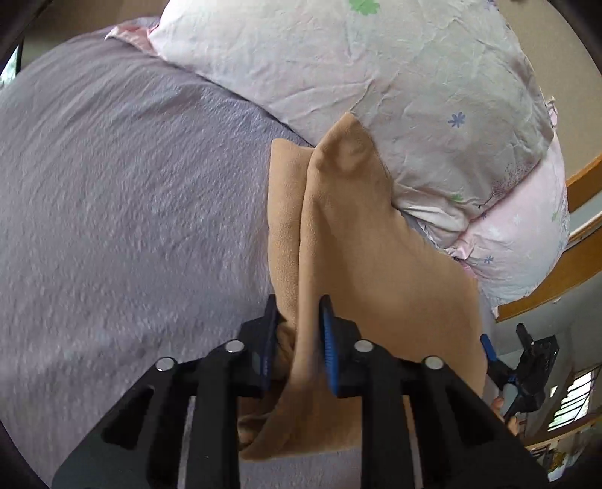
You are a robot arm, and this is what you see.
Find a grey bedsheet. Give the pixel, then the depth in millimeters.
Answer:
(x=113, y=196), 89 millimetres
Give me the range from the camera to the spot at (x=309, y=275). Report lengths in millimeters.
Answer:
Around 120 millimetres.
